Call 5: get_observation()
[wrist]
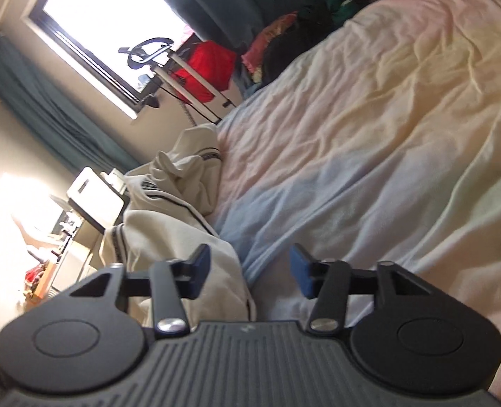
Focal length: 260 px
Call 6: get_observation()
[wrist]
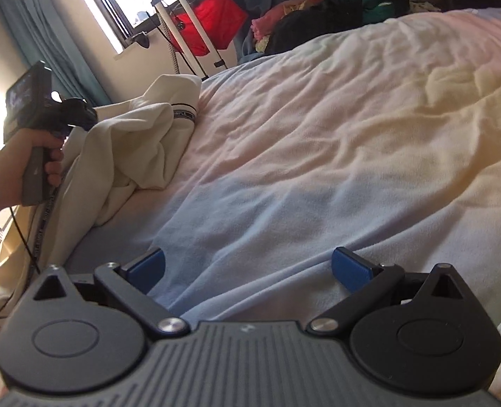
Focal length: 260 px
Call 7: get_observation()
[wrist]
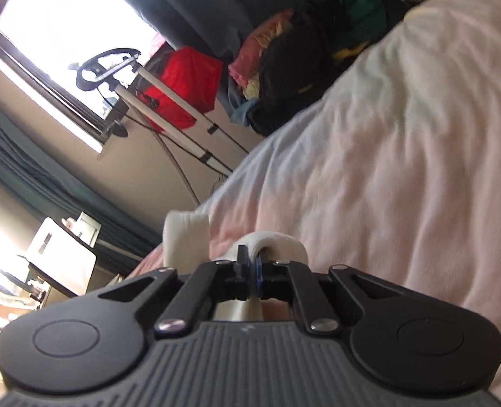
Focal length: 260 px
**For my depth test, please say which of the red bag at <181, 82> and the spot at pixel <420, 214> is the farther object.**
red bag at <181, 82>

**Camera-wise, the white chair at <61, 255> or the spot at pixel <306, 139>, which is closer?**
spot at pixel <306, 139>

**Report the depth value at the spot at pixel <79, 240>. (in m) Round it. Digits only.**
1.2

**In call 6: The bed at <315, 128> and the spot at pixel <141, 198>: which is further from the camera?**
spot at pixel <141, 198>

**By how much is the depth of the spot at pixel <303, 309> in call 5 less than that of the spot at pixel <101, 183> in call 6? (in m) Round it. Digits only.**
0.1

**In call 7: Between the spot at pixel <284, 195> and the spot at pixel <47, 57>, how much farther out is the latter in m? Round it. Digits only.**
0.8

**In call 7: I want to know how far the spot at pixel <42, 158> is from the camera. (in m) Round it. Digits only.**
1.3

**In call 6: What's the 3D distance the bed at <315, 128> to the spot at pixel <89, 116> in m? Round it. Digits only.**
0.3

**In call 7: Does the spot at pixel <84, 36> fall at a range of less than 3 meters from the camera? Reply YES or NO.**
YES

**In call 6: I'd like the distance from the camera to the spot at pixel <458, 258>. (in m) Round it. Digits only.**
0.1

